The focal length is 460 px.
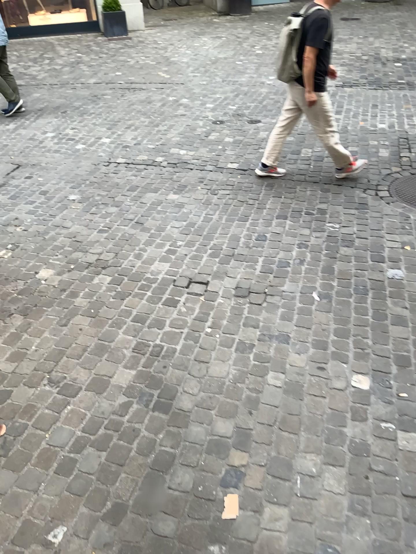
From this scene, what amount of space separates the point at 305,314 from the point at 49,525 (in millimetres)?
1672

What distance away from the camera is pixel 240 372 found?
2.33 metres

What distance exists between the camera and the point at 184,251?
10.8ft

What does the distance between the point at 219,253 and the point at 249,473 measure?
169 cm

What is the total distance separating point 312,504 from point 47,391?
4.34 feet

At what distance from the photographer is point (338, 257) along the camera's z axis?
3.16 metres

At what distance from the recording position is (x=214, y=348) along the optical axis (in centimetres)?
248

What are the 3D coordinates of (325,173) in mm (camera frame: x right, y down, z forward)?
(1132, -941, 4402)

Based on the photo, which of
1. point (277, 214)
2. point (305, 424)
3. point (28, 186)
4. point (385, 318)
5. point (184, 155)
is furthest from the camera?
point (184, 155)

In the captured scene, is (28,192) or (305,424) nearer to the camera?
(305,424)

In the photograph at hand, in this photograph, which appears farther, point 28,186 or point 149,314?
point 28,186

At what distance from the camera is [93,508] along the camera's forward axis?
1.76m

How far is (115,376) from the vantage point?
2328mm

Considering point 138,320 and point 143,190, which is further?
point 143,190

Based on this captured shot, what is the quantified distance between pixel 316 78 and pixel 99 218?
6.76 ft

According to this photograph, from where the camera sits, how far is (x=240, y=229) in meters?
3.53

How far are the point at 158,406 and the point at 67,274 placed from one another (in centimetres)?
131

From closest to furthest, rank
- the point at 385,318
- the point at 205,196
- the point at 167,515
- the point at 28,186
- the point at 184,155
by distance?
the point at 167,515, the point at 385,318, the point at 205,196, the point at 28,186, the point at 184,155

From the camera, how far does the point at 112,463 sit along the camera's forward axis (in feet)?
6.30

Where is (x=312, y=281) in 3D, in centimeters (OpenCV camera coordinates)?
(67, 7, 294)

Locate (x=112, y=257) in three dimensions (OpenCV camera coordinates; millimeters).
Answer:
(-669, -96, 3250)

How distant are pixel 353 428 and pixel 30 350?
170 cm

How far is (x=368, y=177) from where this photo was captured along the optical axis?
4.31 meters
